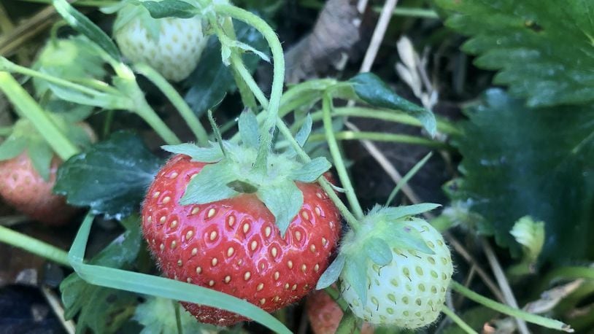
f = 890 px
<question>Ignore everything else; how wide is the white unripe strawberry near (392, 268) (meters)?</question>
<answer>roughly 0.02 metres</answer>
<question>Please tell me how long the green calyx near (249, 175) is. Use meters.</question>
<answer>roughly 0.03 metres</answer>
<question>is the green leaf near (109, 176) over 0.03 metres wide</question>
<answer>no</answer>
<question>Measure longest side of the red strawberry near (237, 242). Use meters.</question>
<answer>roughly 0.03 metres</answer>
